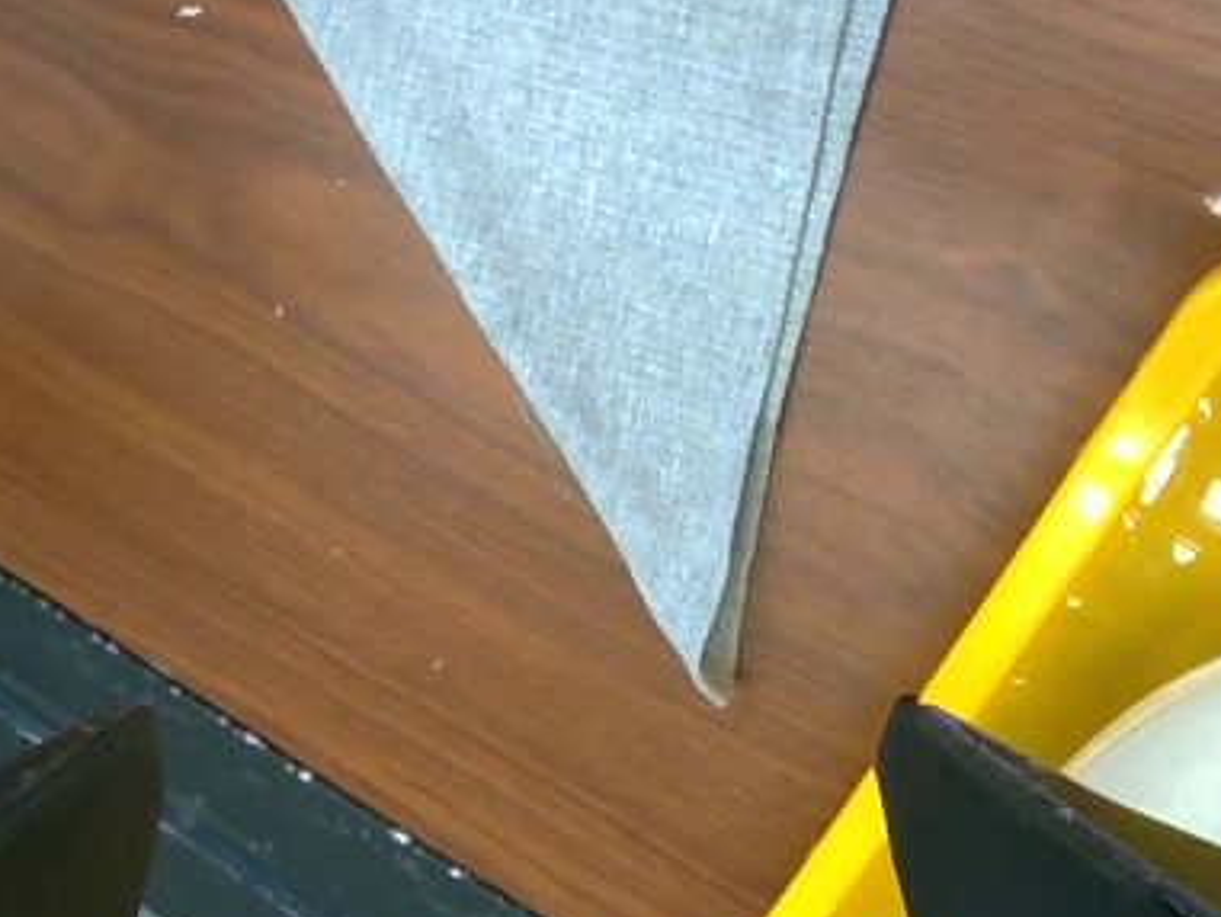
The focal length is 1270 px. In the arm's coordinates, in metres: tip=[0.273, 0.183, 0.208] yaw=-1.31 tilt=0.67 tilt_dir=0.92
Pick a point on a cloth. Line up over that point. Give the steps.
Cloth: at (591, 8)
Spot straight below the gripper: (873, 390)
Gap right in the image ≈ -0.075 m
Gap up in the image ≈ 0.089 m
Image right, in the arm's axes = (cos(yaw), sin(yaw)) = (cos(-1.31), sin(-1.31)) = (0.258, -0.966)
Image up, in the arm's axes = (-sin(yaw), cos(yaw)) = (0.966, 0.258)
Move = gap right × image right + gap up × image up = -0.075 × (0.258, -0.966) + 0.089 × (0.966, 0.258) = (0.067, 0.095) m
Target = tip + move = (0.273, 0.183) + (0.067, 0.095) = (0.340, 0.278) m
Distance to move = √(0.067² + 0.095²) = 0.116 m
Already lined up (within 0.02 m)? 0.116 ≥ 0.02, so no
